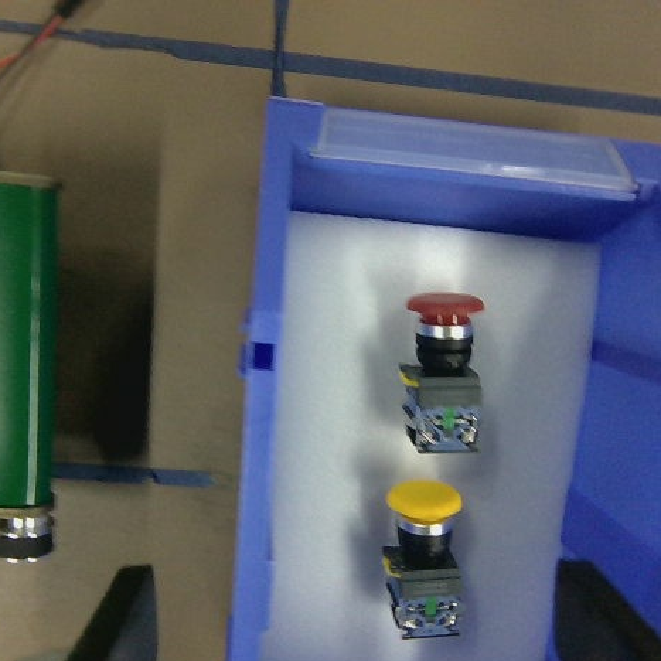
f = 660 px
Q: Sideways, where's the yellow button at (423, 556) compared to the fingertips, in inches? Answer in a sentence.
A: Lining my fingers up with the yellow button at (423, 556) takes a sideways move of 2.0 inches right.
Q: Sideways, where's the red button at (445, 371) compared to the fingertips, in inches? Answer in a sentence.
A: Lining my fingers up with the red button at (445, 371) takes a sideways move of 2.3 inches right.
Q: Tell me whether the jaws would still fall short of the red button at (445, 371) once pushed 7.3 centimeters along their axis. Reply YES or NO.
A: YES
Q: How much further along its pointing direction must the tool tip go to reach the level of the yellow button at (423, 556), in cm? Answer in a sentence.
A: To be level with the yellow button at (423, 556), the gripper must still advance 17.5 centimeters.
